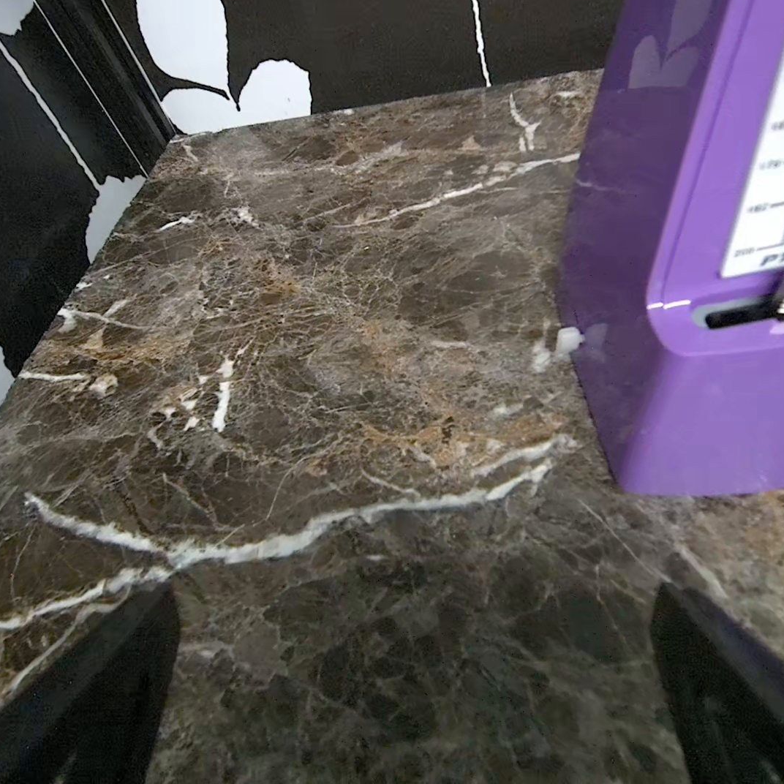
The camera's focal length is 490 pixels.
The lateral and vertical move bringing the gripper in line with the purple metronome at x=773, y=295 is 9.3 cm right and 3.8 cm up.
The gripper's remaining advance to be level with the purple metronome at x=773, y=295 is 5.7 cm.
